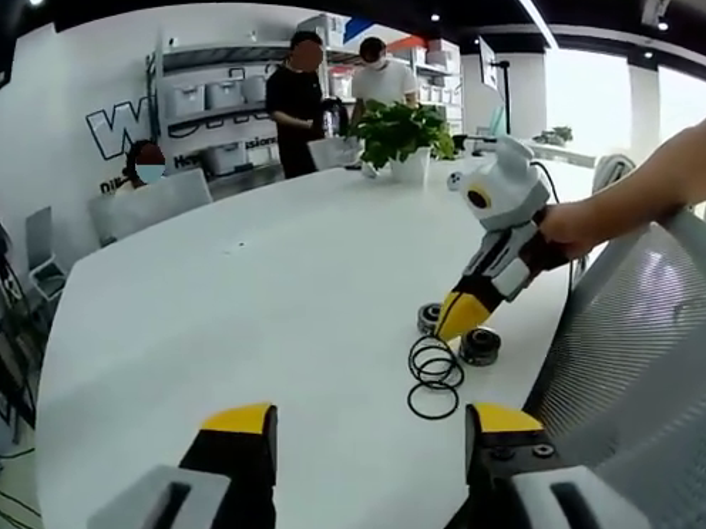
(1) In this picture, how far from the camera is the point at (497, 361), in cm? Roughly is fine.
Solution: 27cm.
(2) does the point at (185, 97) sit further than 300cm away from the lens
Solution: No.
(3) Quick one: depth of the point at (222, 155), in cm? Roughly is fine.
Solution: 219cm.
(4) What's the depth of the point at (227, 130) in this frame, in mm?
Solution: 2480mm.
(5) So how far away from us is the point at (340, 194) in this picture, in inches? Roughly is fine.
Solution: 37in.
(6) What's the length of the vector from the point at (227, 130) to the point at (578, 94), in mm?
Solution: 5447mm.
